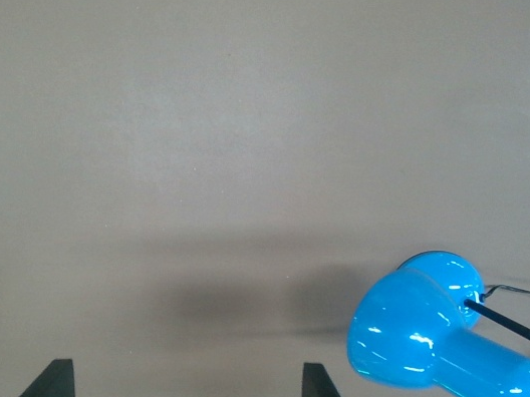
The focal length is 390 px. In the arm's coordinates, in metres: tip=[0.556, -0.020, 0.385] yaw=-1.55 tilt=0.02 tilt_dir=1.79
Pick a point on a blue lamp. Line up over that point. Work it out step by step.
Blue lamp: pixel (441, 333)
Where the gripper would land: (211, 238)
Gap right in the picture ≈ 0.194 m
Gap up in the picture ≈ -0.047 m
Picture right, in the arm's axes = (cos(yaw), sin(yaw)) = (cos(-1.55), sin(-1.55)) = (0.021, -1.000)
Picture up, in the arm's axes = (-sin(yaw), cos(yaw)) = (1.000, 0.021)
Move = gap right * picture right + gap up * picture up = 0.194 * (0.021, -1.000) + (-0.047) * (1.000, 0.021) = (-0.043, -0.195) m
Target = tip + move = (0.556, -0.020) + (-0.043, -0.195) = (0.513, -0.215) m
Length of the move = sqrt((-0.043)^2 + (-0.195)^2) = 0.200 m
Lined up to begin with (within 0.02 m)? 0.200 >= 0.02, so no
